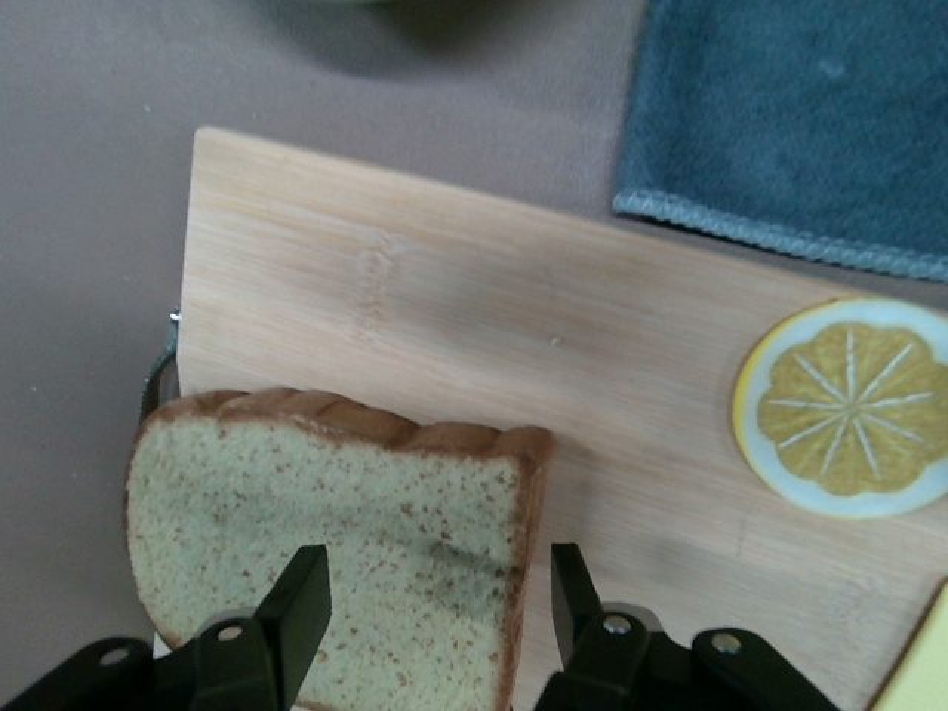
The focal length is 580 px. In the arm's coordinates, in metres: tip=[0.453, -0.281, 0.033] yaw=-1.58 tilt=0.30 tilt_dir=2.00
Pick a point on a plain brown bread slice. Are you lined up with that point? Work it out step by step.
Plain brown bread slice: at (422, 511)
Where the gripper would land: (446, 554)
Error right in the image ≈ -0.007 m
Error up in the image ≈ 0.013 m
Image right, in the arm's axes = (cos(yaw), sin(yaw)) = (cos(-1.58), sin(-1.58)) = (-0.009, -1.000)
Image up, in the arm's axes = (-sin(yaw), cos(yaw)) = (1.000, -0.009)
Move = error right · image right + error up · image up = -0.007 · (-0.009, -1.000) + 0.013 · (1.000, -0.009) = (0.013, 0.007) m
Goal = tip + move = (0.453, -0.281) + (0.013, 0.007) = (0.466, -0.274) m
Length of the move = √(0.013² + 0.007²) = 0.015 m
Lined up (within 0.02 m)? 0.015 < 0.02, so yes
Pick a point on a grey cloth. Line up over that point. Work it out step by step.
Grey cloth: at (788, 122)
Where the gripper would land: (446, 554)
Error right in the image ≈ 0.085 m
Error up in the image ≈ 0.120 m
Image right, in the arm's axes = (cos(yaw), sin(yaw)) = (cos(-1.58), sin(-1.58)) = (-0.009, -1.000)
Image up, in the arm's axes = (-sin(yaw), cos(yaw)) = (1.000, -0.009)
Move = error right · image right + error up · image up = 0.085 · (-0.009, -1.000) + 0.120 · (1.000, -0.009) = (0.119, -0.086) m
Goal = tip + move = (0.453, -0.281) + (0.119, -0.086) = (0.572, -0.367) m
Length of the move = √(0.119² + (-0.086)²) = 0.147 m
Already lined up (within 0.02 m)? 0.147 ≥ 0.02, so no
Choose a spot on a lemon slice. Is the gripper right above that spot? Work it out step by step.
Lemon slice: at (840, 393)
Where the gripper would land: (446, 554)
Error right in the image ≈ 0.103 m
Error up in the image ≈ 0.053 m
Image right, in the arm's axes = (cos(yaw), sin(yaw)) = (cos(-1.58), sin(-1.58)) = (-0.009, -1.000)
Image up, in the arm's axes = (-sin(yaw), cos(yaw)) = (1.000, -0.009)
Move = error right · image right + error up · image up = 0.103 · (-0.009, -1.000) + 0.053 · (1.000, -0.009) = (0.052, -0.103) m
Goal = tip + move = (0.453, -0.281) + (0.052, -0.103) = (0.505, -0.384) m
Length of the move = √(0.052² + (-0.103)²) = 0.115 m
Lined up (within 0.02 m)? 0.115 ≥ 0.02, so no
